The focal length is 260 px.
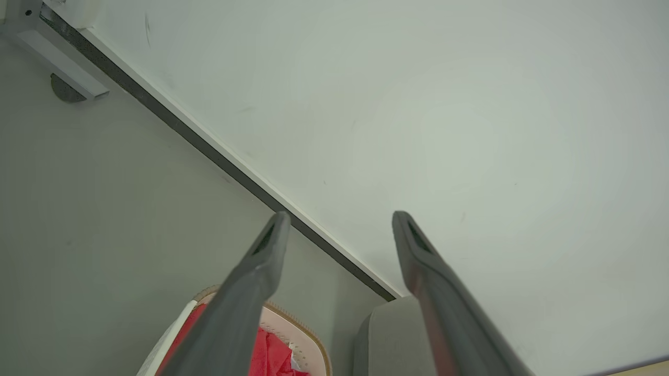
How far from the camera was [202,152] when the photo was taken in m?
0.715

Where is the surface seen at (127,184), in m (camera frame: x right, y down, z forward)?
(-0.438, -0.031, 0.520)

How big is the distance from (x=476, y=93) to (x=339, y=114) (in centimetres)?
31.4

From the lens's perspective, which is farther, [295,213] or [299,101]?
[295,213]

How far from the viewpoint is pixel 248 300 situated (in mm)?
71

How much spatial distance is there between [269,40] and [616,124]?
0.820 meters

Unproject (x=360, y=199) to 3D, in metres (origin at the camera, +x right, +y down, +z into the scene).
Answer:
(0.075, 0.001, 0.762)

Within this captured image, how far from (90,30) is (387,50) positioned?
682 mm

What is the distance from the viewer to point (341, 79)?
0.575 metres

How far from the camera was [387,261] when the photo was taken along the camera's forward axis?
90.5 cm

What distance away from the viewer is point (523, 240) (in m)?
0.783

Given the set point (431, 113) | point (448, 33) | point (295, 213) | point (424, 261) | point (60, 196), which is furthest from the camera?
point (295, 213)

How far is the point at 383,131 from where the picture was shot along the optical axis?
634mm

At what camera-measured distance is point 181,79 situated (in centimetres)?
60.8

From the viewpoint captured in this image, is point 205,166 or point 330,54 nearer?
point 330,54

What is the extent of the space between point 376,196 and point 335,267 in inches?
12.48

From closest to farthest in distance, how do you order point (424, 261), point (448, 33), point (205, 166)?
point (424, 261)
point (448, 33)
point (205, 166)

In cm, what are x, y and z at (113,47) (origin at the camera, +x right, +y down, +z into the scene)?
(-53.1, -36.2, 57.4)

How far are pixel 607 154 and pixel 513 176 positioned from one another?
22.1 cm

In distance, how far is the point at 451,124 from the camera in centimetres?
60.7

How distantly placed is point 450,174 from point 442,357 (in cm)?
69.1

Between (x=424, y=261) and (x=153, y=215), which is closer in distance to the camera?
(x=424, y=261)

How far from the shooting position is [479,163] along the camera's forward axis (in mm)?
657
